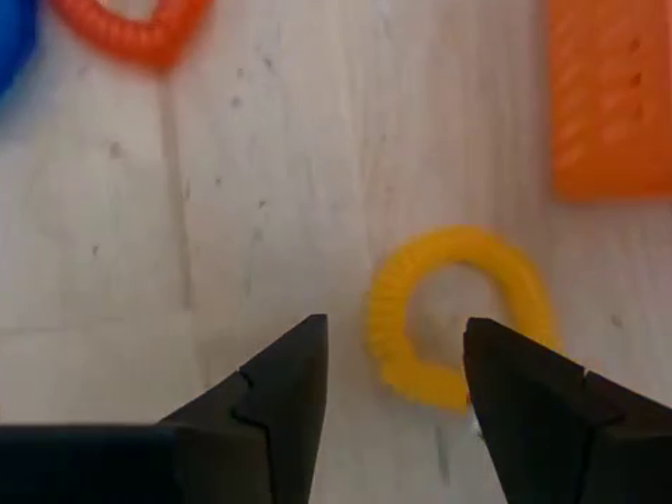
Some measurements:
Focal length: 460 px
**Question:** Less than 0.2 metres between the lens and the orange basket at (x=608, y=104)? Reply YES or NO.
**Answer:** YES

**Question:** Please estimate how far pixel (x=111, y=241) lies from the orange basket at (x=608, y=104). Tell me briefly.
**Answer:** ~0.121 metres

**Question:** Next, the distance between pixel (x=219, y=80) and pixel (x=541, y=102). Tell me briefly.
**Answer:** Looks like 0.087 metres.

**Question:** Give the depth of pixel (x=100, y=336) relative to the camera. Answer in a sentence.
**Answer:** It's 0.113 metres away.

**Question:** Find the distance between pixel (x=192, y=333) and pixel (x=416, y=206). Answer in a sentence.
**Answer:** They're about 0.066 metres apart.

